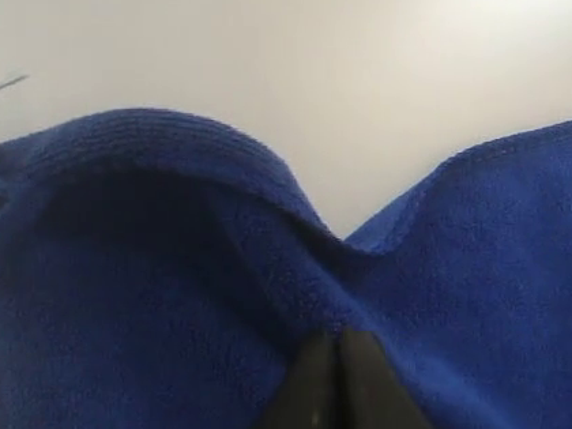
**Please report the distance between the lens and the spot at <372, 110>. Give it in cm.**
21.5 cm or so.

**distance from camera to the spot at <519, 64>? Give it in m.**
It's about 0.240 m away.

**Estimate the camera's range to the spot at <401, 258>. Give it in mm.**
I'd say 189 mm.

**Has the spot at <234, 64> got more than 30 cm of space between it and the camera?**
nope

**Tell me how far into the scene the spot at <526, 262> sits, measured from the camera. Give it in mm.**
The camera is 204 mm from the spot at <526, 262>.

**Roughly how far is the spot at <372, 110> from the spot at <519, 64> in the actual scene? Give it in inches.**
They're about 2.6 in apart.

